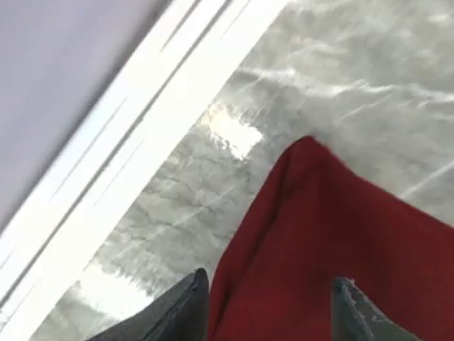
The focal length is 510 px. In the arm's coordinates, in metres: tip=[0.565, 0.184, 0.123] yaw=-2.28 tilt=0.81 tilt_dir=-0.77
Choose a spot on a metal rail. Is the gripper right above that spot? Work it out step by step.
Metal rail: pixel (135, 132)
Going straight down, the gripper lands at: (265, 250)
Offset right in the image ≈ -0.061 m
Offset up in the image ≈ 0.054 m
Image right, in the arm's axes = (cos(yaw), sin(yaw)) = (cos(-2.28), sin(-2.28)) = (-0.651, -0.759)
Image up, in the arm's axes = (-sin(yaw), cos(yaw)) = (0.759, -0.651)
Move = offset right * image right + offset up * image up = -0.061 * (-0.651, -0.759) + 0.054 * (0.759, -0.651) = (0.081, 0.011) m
Target = tip + move = (0.565, 0.184) + (0.081, 0.011) = (0.646, 0.195) m
Distance to move = sqrt(0.081^2 + 0.011^2) = 0.082 m
Lined up (within 0.02 m)? 0.082 >= 0.02, so no
